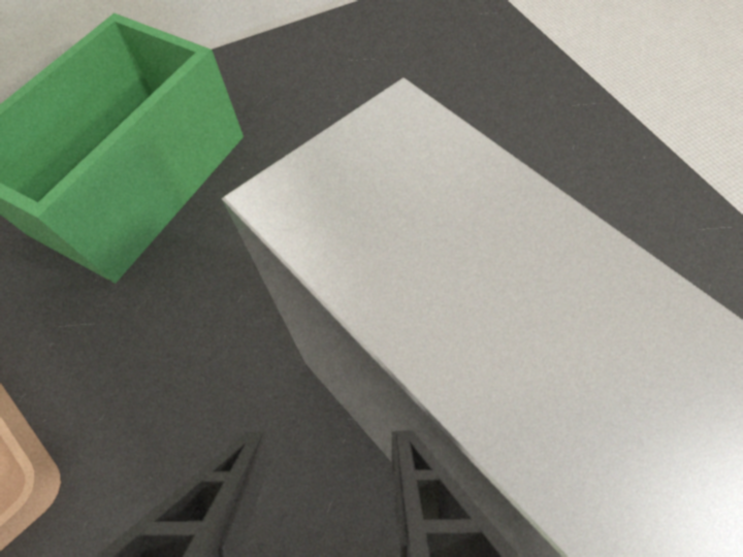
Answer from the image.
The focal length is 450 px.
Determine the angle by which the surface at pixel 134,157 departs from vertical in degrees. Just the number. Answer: 0
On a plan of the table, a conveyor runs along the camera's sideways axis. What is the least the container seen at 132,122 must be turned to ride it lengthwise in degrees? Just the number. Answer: 62
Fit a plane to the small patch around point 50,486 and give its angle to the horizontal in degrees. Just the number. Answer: 90
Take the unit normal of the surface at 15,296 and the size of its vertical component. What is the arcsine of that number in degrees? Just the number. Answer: 90
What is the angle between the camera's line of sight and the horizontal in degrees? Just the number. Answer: 63
